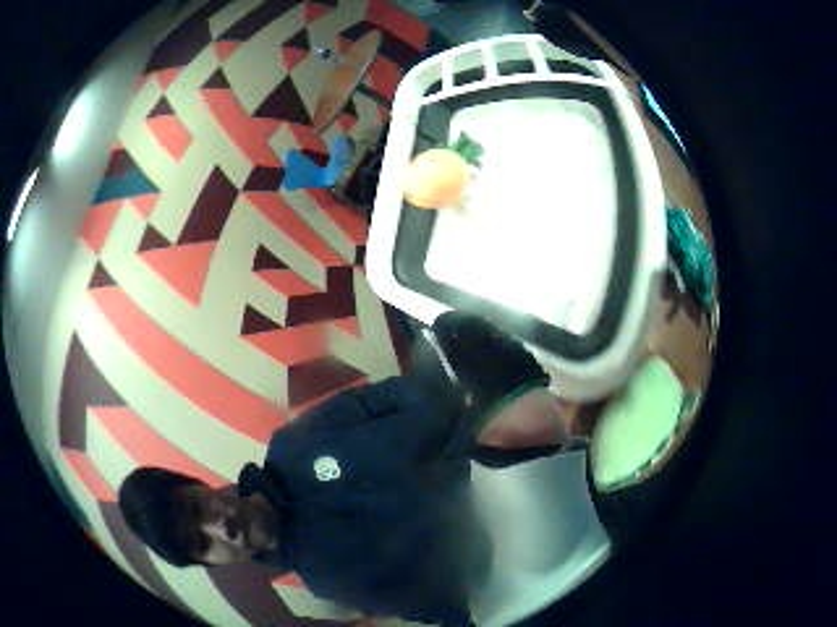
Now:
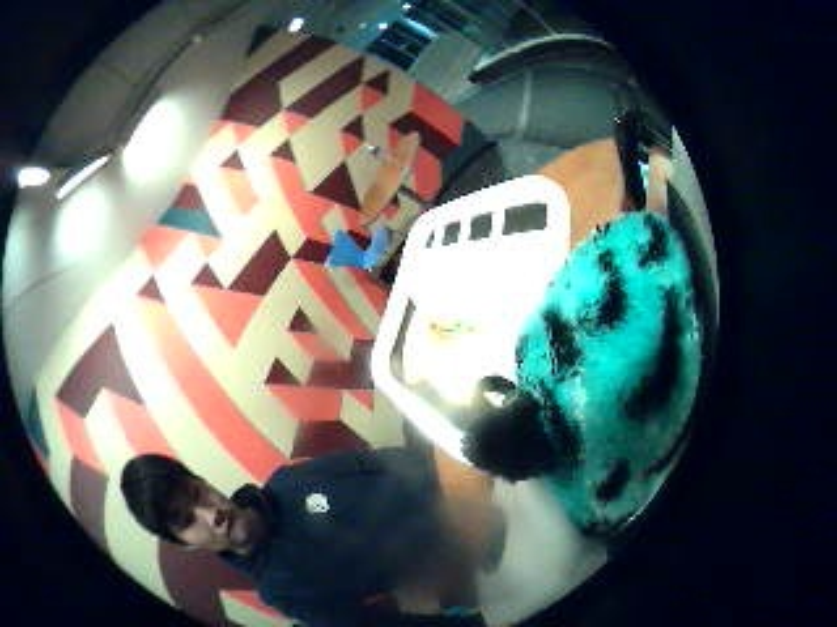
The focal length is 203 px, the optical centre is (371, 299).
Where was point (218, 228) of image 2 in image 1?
[154, 183]
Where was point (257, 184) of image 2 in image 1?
[189, 122]
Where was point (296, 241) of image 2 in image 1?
[243, 172]
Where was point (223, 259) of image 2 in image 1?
[166, 214]
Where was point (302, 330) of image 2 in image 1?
[268, 267]
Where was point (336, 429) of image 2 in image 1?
[329, 366]
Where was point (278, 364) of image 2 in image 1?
[251, 311]
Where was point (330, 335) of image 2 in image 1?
[300, 267]
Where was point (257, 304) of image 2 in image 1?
[212, 250]
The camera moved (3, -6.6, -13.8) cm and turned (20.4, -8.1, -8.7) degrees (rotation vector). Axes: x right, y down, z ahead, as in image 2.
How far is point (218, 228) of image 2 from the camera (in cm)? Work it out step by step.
In image 1: (154, 183)
Lens distortion: too large to triangulate
Estimated depth ≈ 157.5 cm
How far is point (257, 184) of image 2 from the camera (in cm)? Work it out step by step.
In image 1: (189, 122)
Lens distortion: too large to triangulate
Estimated depth ≈ 173.5 cm
